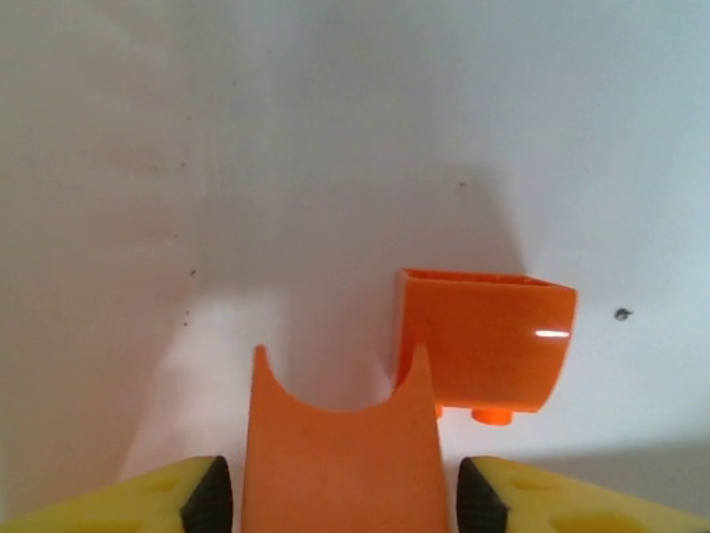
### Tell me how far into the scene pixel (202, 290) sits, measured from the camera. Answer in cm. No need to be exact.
13 centimeters

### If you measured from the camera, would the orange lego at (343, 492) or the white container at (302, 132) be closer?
The orange lego

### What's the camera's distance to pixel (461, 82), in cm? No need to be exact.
13 centimeters

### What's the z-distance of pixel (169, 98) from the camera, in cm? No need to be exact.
13 centimeters

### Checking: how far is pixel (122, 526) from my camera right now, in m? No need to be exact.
0.07 meters

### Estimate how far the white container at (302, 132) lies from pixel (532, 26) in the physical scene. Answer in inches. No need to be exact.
2 inches

